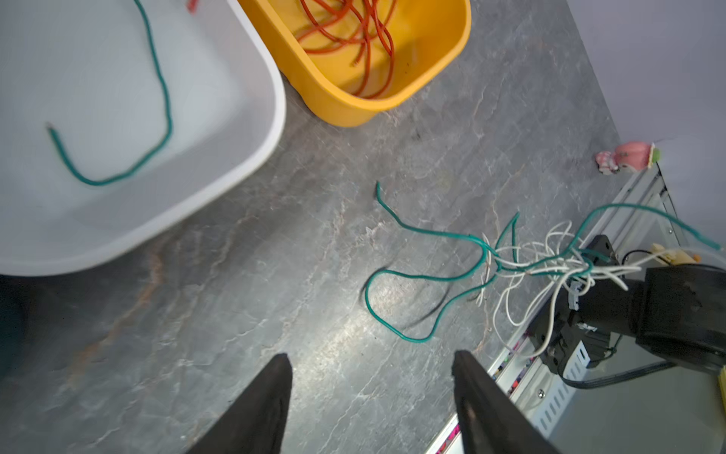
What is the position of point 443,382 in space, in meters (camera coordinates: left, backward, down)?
(-0.077, -0.261, 0.152)

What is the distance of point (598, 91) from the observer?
0.403 m

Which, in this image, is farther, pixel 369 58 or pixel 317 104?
pixel 369 58

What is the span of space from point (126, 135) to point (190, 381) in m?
0.165

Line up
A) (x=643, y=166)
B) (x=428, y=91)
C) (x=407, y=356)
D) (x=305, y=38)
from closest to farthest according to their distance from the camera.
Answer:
(x=305, y=38)
(x=407, y=356)
(x=428, y=91)
(x=643, y=166)

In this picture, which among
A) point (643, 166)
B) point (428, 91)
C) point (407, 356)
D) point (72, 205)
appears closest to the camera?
point (72, 205)

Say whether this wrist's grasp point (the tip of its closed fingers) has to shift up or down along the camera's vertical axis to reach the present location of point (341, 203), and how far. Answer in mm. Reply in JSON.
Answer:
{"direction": "up", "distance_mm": 68}

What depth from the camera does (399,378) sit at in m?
0.242

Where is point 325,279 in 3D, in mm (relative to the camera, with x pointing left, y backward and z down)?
(37, -221, 45)

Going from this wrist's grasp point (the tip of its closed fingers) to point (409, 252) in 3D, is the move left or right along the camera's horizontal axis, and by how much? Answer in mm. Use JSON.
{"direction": "right", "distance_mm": 42}

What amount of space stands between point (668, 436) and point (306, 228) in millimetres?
663

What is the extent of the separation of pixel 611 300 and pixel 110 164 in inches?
19.11

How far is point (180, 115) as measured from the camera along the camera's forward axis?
0.606ft

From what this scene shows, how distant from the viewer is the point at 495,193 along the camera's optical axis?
0.303 meters

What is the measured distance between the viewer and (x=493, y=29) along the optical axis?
12.47 inches

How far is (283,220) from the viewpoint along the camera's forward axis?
0.691ft

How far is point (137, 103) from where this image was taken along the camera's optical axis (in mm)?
176

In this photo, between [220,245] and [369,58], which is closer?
[220,245]

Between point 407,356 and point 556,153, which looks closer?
point 407,356

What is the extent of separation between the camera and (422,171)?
0.265 metres

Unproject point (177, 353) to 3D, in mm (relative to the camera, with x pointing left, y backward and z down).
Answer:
(133, -179, 86)

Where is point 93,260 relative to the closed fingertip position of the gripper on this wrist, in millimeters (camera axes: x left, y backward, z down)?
(124, -22, -35)

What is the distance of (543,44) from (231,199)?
0.437 meters

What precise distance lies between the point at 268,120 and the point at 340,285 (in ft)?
0.444

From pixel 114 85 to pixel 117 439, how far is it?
0.217 m

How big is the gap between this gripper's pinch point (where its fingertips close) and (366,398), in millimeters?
165

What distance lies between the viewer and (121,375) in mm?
168
